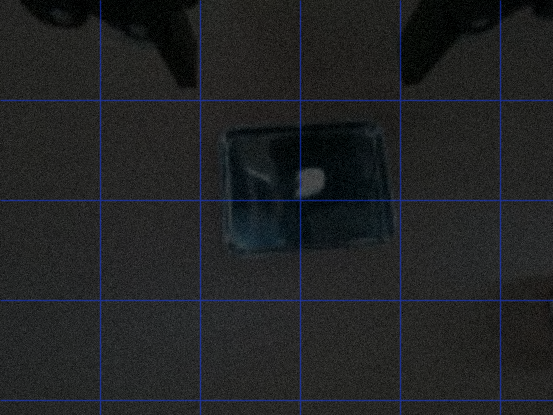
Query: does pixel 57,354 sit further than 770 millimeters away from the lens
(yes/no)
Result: No
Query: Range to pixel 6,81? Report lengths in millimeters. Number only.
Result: 554
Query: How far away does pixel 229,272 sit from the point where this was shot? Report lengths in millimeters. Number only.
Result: 530
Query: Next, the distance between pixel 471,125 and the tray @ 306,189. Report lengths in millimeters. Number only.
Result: 311
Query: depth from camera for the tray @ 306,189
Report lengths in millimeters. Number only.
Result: 552
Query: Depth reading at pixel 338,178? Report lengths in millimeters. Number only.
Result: 558
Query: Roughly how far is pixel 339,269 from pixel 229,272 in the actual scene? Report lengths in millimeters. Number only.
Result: 169
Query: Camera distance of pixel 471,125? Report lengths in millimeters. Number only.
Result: 591
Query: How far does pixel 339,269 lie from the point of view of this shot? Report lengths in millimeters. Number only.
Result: 541
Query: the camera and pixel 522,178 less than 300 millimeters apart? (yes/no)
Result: No
